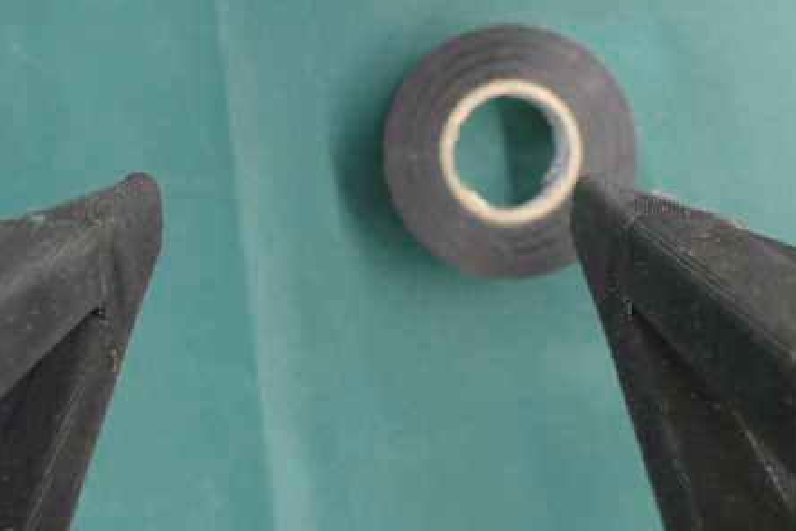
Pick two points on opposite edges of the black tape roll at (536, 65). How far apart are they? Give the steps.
True size: about 6.7 cm
Edge pixels: (431, 250), (580, 45)
Size in the image = sqrt((580 - 431)^2 + (250 - 45)^2) = 253 px
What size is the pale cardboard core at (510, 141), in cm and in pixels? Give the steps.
True size: about 3.8 cm
Edge pixels: (510, 80), (510, 224)
Size in the image = 224 - 80 = 144 px
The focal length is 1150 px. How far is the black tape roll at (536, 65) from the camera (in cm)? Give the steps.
Distance from the camera = focal length * true size / size in the image = 1150 * 6.7 / 253 = 30.5 cm
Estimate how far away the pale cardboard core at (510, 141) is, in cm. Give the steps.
Distance from the camera = focal length * true size / size in the image = 1150 * 3.8 / 144 = 30.3 cm
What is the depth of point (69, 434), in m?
0.134
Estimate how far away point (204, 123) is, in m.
0.317
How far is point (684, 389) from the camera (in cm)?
13.5
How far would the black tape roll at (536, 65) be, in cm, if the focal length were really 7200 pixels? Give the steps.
Distance from the camera = focal length * true size / size in the image = 7200 * 6.7 / 253 = 190.7 cm
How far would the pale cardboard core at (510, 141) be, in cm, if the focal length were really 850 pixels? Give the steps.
Distance from the camera = focal length * true size / size in the image = 850 * 3.8 / 144 = 22.4 cm
